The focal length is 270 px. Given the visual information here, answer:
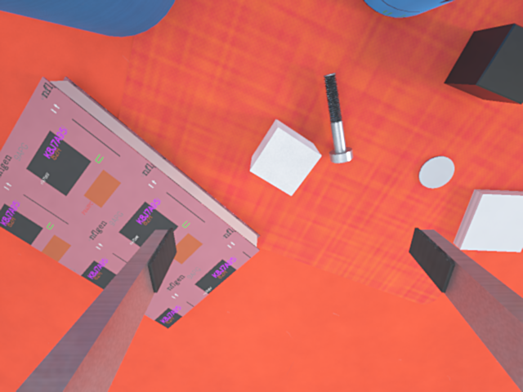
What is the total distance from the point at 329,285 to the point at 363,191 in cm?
9.3

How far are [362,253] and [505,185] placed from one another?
0.113 meters

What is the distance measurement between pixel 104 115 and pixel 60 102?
0.077 ft

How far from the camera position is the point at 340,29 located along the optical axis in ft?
0.527

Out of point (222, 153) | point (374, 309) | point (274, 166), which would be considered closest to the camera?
point (274, 166)

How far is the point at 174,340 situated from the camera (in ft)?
0.896

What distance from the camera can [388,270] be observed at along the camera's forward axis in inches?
9.19

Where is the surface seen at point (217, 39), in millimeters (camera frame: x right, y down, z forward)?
(-26, -95, 163)

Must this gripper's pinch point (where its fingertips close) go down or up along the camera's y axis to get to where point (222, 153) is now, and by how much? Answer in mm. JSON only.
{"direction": "up", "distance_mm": 46}

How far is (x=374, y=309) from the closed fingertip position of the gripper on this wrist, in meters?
0.205

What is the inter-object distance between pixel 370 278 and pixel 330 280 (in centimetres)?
3.5

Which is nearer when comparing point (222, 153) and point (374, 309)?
point (222, 153)

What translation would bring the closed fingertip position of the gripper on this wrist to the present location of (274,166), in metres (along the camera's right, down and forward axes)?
(-0.003, -0.033, 0.070)

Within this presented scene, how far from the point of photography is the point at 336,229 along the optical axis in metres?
0.217

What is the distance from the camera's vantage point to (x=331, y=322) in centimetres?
26.0

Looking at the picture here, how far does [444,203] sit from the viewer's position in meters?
0.207

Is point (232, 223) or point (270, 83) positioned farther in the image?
point (232, 223)

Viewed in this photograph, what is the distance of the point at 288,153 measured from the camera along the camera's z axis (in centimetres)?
16.0

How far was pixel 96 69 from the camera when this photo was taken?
0.171 meters

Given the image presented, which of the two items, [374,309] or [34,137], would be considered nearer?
[34,137]

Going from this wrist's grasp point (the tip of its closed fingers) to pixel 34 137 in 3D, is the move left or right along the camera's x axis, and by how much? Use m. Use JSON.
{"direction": "left", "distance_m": 0.152}

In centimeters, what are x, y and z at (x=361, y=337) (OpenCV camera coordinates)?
(9.9, 14.0, 26.8)

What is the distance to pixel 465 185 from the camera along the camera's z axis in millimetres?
200

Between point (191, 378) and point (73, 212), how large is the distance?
0.224 metres

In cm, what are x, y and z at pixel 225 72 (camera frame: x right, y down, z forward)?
(-2.3, -7.8, 17.1)

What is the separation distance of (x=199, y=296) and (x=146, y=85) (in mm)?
162

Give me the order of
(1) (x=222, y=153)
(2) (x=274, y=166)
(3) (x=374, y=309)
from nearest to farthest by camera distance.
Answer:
(2) (x=274, y=166) < (1) (x=222, y=153) < (3) (x=374, y=309)
